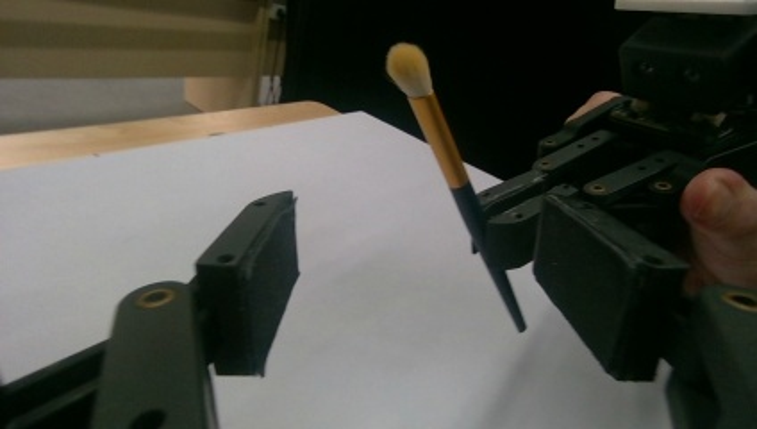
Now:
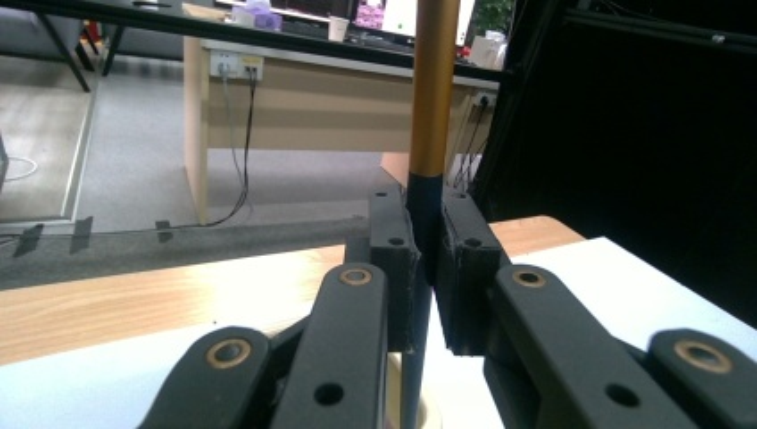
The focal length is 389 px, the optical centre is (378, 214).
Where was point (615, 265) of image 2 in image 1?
[364, 131]
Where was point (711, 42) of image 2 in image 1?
out of view
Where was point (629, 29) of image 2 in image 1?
out of view
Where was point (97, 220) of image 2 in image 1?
out of view
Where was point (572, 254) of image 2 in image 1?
[322, 125]
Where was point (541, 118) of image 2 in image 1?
[333, 26]
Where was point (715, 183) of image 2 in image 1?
[474, 71]
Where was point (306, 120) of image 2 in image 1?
[46, 37]
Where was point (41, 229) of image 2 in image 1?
out of view
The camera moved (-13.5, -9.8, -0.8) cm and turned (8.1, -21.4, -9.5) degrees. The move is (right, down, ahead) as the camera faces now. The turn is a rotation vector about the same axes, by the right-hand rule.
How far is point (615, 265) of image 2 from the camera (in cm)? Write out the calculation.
Same point in image 1: (364, 131)
Lens distortion: small
Corrected for the turn = (364, 131) rotated by (-8.1, 21.4, 9.5) degrees = (523, 195)
Parallax in x = 523 - 615 = -92 px
Pixels from centre = 523 - 378 = 145 px
Depth = (focal length · move right - pixels from centre · move ahead) / parallax = (389 · (-13.5) - 145 · (-0.8)) / (-92) = (-5251.5 - (-116)) / (-92) = -5135.5 / (-92) = 55.8 cm
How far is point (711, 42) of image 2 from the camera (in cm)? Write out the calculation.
Same point in image 1: out of view, so can't triangulate
Depth by eye ≈ 97.3 cm
